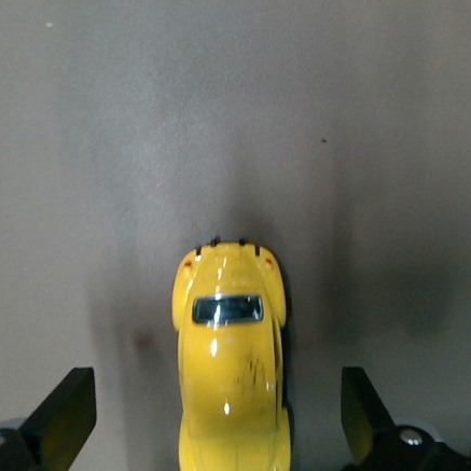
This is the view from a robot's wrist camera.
Query: Tell me the distance from the viewpoint to the car at column 230, row 358. Answer in a sentence.
Result: The car at column 230, row 358 appears at a camera distance of 148 mm.
Query: From the wrist cam's point of view, where is the car at column 230, row 358 relative to the gripper's aim, horizontally and vertically? Answer in a sentence.
Result: To point right at the car at column 230, row 358, I need to shift 5 mm right and 13 mm up.
